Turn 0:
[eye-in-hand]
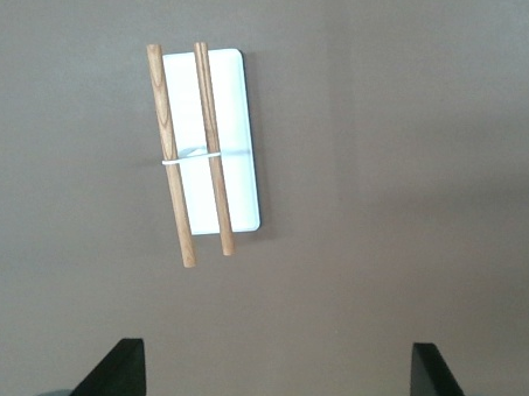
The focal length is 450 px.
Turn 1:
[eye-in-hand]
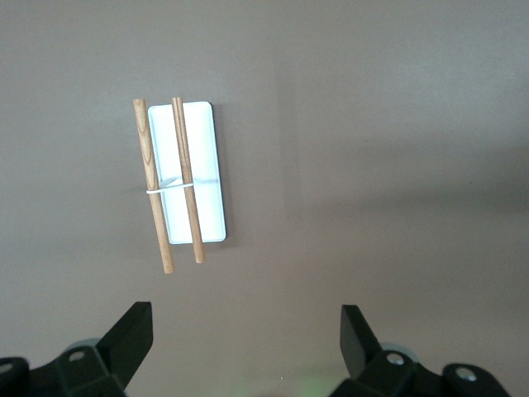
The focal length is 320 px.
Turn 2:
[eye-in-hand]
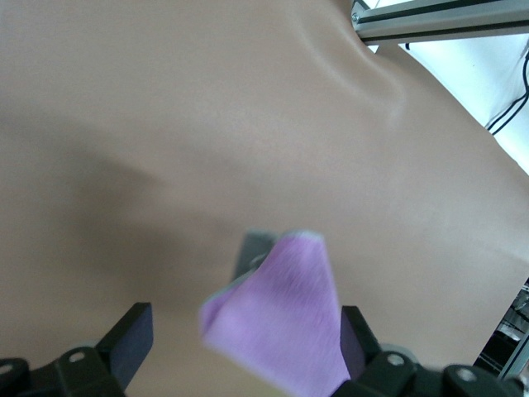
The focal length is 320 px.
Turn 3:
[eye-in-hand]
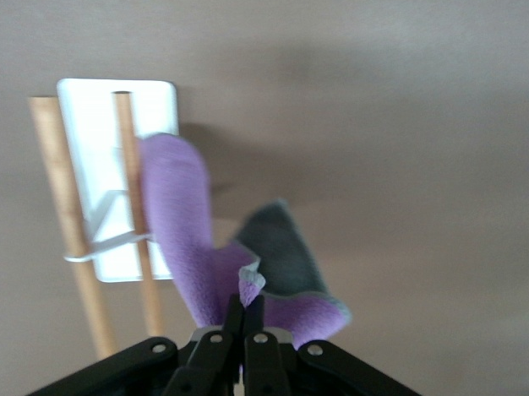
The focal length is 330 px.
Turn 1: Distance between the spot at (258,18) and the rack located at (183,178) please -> My estimate is 0.276 meters.
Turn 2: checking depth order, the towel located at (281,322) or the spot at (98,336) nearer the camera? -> The closer one is the towel located at (281,322).
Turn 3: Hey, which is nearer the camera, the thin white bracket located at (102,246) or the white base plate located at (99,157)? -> The thin white bracket sits closer.
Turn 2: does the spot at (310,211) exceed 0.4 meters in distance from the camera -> Yes.
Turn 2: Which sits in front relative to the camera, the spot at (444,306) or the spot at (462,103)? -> The closer one is the spot at (462,103).
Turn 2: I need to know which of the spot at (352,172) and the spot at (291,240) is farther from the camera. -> That would be the spot at (352,172).
